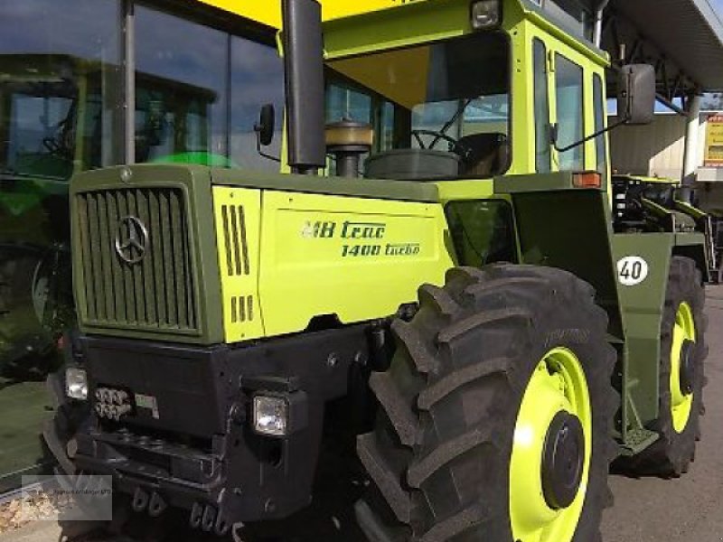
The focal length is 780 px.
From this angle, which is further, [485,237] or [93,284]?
[485,237]

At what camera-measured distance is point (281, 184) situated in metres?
2.87

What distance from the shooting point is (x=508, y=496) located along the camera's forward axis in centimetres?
274

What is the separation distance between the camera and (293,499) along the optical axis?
2791mm

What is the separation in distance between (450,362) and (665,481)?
289cm

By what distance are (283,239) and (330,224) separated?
259mm

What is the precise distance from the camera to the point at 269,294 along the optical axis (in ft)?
9.22

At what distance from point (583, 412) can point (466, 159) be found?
1.27 meters

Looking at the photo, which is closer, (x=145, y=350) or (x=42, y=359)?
(x=145, y=350)

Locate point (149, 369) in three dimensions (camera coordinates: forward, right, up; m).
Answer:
(2.77, -0.75, -0.35)

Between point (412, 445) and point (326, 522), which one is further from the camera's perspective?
point (326, 522)

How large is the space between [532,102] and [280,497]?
2.07m

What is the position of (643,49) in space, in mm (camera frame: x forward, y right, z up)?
(16891, 6098, 4806)

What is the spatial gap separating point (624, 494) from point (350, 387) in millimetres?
2293

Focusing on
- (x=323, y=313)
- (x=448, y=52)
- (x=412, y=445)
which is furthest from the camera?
(x=448, y=52)

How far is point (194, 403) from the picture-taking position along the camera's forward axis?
8.71 ft

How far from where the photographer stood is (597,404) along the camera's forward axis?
3.38m

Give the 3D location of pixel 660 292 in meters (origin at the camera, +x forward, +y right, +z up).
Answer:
(4.35, 1.67, -0.12)

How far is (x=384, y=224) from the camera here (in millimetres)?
3334

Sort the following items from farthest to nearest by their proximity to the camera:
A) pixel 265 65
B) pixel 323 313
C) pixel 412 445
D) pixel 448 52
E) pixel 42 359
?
pixel 265 65
pixel 42 359
pixel 448 52
pixel 323 313
pixel 412 445

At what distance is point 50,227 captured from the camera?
530 cm

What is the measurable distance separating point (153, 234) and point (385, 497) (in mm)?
1194

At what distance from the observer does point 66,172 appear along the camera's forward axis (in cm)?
532
